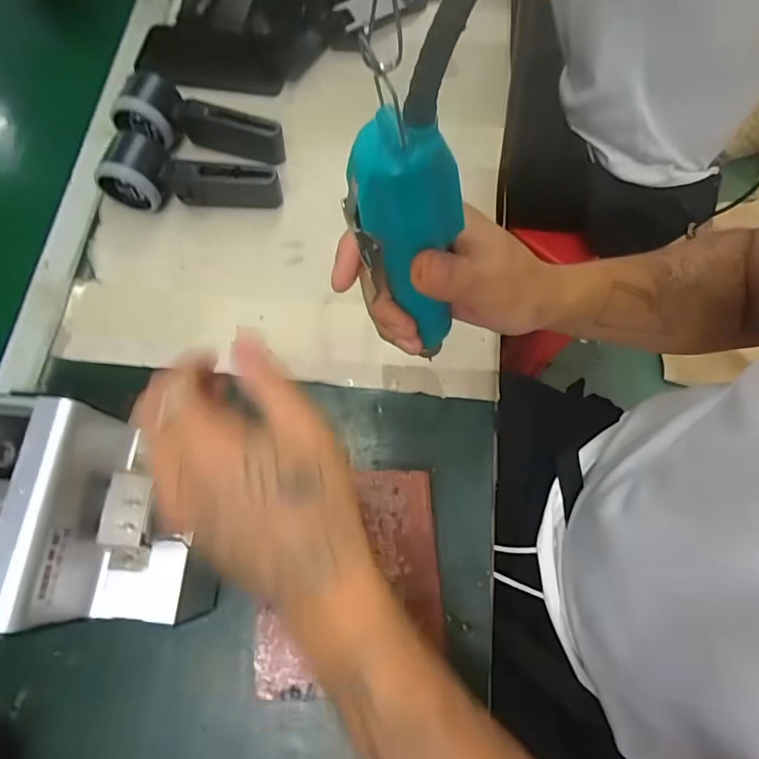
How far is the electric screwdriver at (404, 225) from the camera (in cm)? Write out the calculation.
Edges: (430, 124), (430, 354)
True span across the line of sight ≈ 11.0 cm
Apparent span = 354 - 124 = 230 px
Focal length ≈ 490 px
Depth = focal length × true span / apparent span = 490 × 11.0 / 230 = 23.4 cm
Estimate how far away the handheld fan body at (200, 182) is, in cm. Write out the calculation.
Edges: (101, 161), (280, 206)
True span across the line of sight ≈ 18.1 cm
Apparent span = √((280 - 101)² + (206 - 161)²) = 185 px
Depth = focal length × true span / apparent span = 490 × 18.1 / 185 = 47.9 cm
